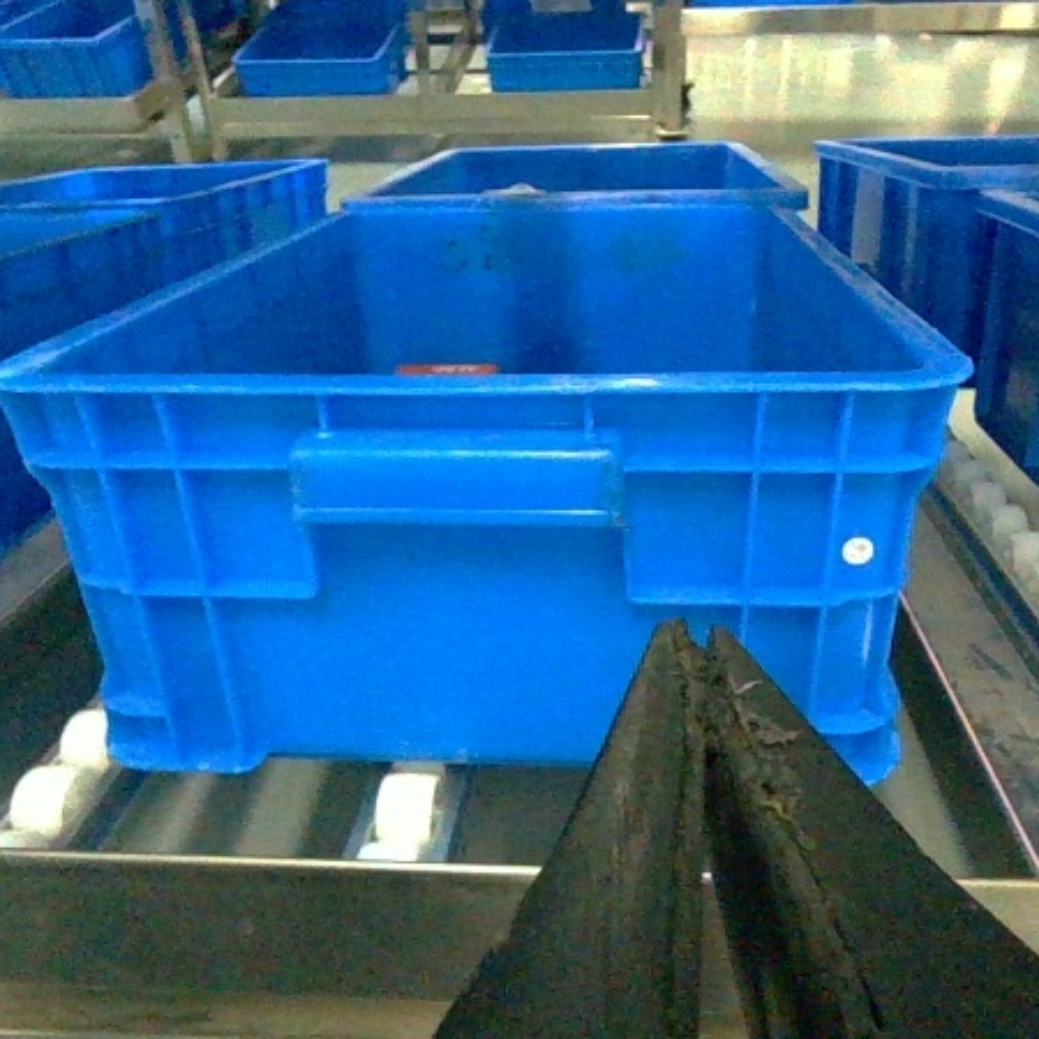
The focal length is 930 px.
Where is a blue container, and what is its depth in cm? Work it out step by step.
Location: (322, 536)
Opposite edges: (41, 479), (918, 492)
Span in pixels = sqrt((918 - 41)**2 + (492 - 479)**2) = 877 px
Real span ~ 29.2 cm
Depth = focal length * real span / span in pixels = 930 * 29.2 / 877 = 31.0 cm
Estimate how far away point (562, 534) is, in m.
0.30
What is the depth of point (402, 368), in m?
0.70
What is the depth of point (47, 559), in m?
0.49
